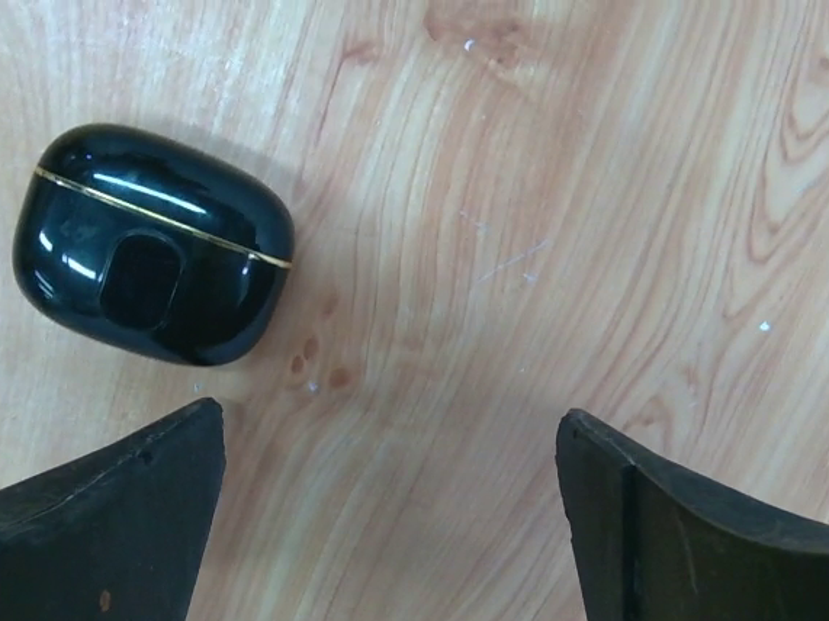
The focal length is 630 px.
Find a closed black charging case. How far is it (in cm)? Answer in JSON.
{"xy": [153, 244], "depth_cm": 12.3}
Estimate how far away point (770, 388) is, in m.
0.192
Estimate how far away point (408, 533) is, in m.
0.175
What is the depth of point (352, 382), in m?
0.162
